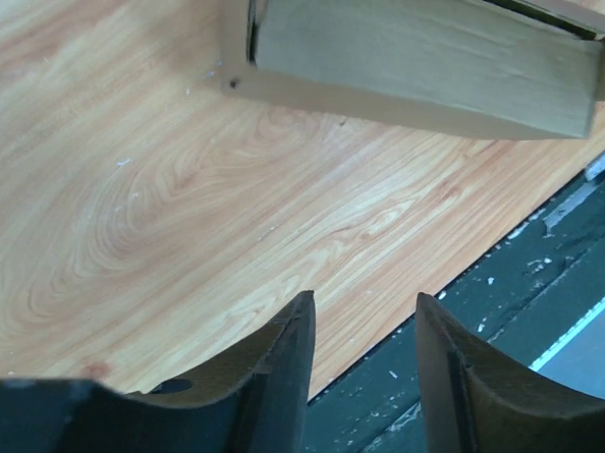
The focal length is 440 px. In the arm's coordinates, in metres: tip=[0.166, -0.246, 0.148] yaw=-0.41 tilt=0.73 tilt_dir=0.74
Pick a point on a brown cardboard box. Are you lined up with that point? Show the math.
Brown cardboard box: pixel (473, 68)
Where the gripper would land if lowered vertically: (287, 225)
Error right in the picture ≈ 0.066 m
Error up in the picture ≈ 0.084 m
Picture right, in the arm's axes = (cos(yaw), sin(yaw)) = (cos(-0.41), sin(-0.41)) = (0.917, -0.399)
Picture up, in the arm's axes = (-sin(yaw), cos(yaw)) = (0.399, 0.917)
Move = error right × picture right + error up × picture up = 0.066 × (0.917, -0.399) + 0.084 × (0.399, 0.917) = (0.094, 0.051) m
New position = tip + move = (0.166, -0.246) + (0.094, 0.051) = (0.260, -0.195) m
Length of the move = √(0.094² + 0.051²) = 0.107 m
Lined up (within 0.02 m)? 0.107 ≥ 0.02, so no
